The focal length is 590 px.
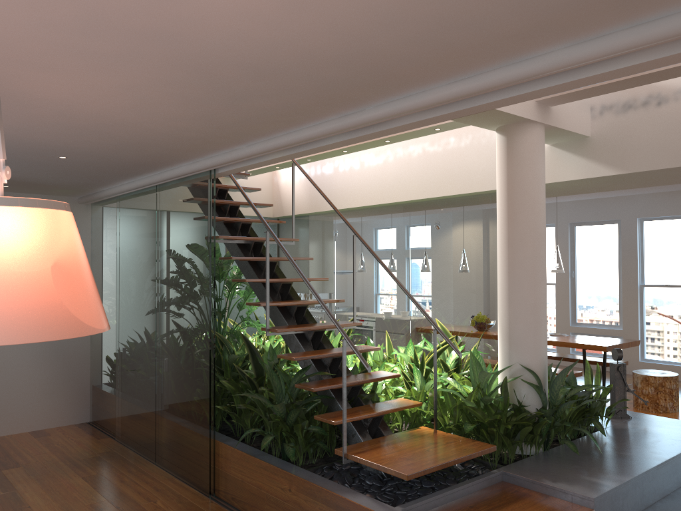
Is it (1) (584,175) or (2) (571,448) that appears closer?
(2) (571,448)

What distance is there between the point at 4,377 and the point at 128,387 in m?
1.39

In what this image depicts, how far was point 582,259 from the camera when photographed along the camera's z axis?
950 centimetres

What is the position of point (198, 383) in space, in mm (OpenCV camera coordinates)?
(-1021, 920, 4240)

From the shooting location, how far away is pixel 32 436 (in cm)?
565

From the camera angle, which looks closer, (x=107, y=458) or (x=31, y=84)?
(x=31, y=84)

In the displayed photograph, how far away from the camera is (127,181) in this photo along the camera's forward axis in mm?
5097

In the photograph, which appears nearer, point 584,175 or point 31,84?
point 31,84

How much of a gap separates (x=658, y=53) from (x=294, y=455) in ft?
10.3

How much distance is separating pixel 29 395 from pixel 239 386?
101 inches

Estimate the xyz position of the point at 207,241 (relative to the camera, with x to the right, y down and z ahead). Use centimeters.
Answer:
(-94, -10, 417)

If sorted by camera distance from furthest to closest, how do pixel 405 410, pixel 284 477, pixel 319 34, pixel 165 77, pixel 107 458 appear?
pixel 107 458 → pixel 405 410 → pixel 284 477 → pixel 165 77 → pixel 319 34

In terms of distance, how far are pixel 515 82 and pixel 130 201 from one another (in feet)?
13.1

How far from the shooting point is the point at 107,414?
5770 millimetres

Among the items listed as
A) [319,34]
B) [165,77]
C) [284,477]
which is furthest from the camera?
[284,477]

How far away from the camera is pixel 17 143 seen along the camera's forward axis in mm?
3539

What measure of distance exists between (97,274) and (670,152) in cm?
523

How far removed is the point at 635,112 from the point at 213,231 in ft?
10.2

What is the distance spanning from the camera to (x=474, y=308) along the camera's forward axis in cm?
542

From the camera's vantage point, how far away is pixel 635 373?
668 cm

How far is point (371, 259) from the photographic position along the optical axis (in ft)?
21.3

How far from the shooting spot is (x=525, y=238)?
13.0 feet

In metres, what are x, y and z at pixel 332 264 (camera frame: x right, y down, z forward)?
(-0.10, 0.11, 6.99)
